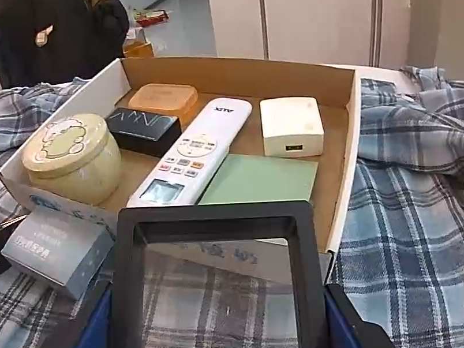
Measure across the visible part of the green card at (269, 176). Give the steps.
Physical size ≈ 7.1 cm
Endpoints: (212, 179), (315, 175)
Size in the image = sqrt((315 - 212)^2 + (179 - 175)^2) = 103 px
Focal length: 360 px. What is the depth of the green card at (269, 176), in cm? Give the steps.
Depth = focal length * physical size / size in the image = 360 * 7.1 / 103 = 24.8 cm
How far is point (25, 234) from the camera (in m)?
0.211
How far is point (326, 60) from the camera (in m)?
1.536
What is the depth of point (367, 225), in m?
0.206
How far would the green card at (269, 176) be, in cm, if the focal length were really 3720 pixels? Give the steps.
Depth = focal length * physical size / size in the image = 3720 * 7.1 / 103 = 256.4 cm
